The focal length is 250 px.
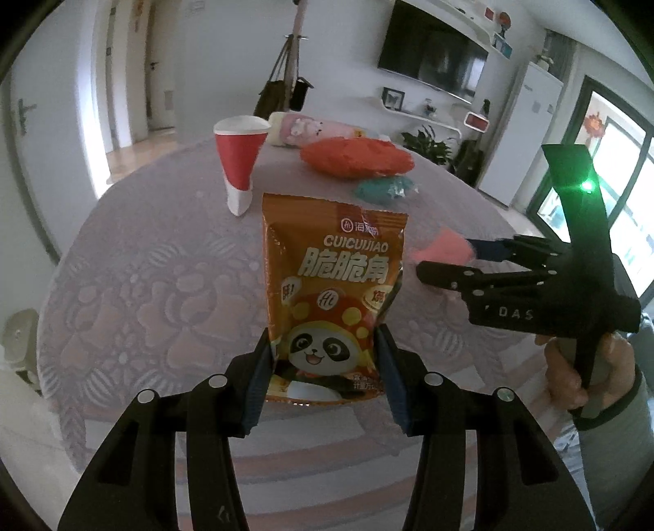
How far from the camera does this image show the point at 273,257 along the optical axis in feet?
0.29

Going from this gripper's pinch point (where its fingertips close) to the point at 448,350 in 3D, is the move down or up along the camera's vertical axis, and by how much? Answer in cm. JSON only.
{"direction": "down", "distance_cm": 2.3}

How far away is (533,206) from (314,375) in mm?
3436

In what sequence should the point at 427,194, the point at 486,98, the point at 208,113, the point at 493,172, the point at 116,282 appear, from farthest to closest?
the point at 493,172 > the point at 486,98 > the point at 208,113 > the point at 427,194 > the point at 116,282

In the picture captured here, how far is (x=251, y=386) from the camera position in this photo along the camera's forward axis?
73mm

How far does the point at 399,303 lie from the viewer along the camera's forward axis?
0.18 meters

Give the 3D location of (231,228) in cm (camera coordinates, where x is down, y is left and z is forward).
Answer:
(-3.8, 8.5, 20.9)

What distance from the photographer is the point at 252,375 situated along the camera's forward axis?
0.08 meters

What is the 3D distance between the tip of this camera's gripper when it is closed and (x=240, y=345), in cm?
5.5

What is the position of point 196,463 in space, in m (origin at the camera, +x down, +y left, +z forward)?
(0.045, 0.031, 0.040)

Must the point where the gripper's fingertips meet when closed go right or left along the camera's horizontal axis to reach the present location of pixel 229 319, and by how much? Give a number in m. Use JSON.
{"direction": "left", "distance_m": 0.064}

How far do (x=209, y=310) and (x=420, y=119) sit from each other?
2.17 meters

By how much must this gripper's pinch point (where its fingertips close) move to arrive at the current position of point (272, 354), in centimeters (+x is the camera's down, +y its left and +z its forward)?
(-0.1, 2.2, -3.4)

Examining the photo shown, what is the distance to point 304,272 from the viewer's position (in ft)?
0.30

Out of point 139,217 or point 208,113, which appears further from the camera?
point 208,113

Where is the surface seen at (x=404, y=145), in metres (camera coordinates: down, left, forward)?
(-1.058, -0.648, 1.874)

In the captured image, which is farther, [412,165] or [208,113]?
[208,113]

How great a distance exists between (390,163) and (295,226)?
0.20m

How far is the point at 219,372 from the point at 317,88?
5.875ft

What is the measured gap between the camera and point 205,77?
1079mm

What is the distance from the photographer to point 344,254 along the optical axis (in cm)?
9.2

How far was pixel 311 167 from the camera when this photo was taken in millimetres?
307

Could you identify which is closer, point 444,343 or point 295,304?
point 295,304

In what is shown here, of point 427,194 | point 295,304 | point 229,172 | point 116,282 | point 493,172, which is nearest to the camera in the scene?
point 295,304

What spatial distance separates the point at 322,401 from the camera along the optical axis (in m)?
0.10

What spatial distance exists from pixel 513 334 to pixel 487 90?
109.08 inches

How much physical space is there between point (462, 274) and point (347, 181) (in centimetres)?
19.3
